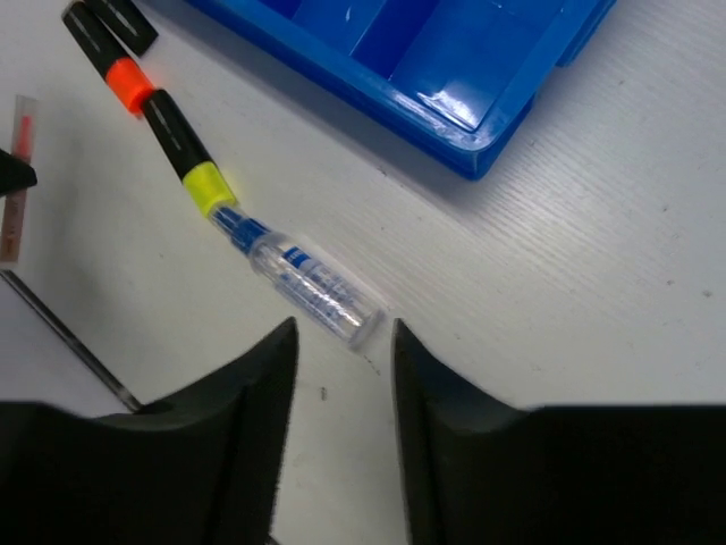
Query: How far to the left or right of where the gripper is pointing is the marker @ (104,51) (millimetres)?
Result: 187 millimetres to the left
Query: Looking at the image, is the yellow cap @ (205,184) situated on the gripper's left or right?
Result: Left
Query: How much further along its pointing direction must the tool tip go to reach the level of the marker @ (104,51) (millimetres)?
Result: Approx. 254 millimetres
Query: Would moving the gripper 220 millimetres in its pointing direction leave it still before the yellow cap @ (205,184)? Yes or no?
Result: No
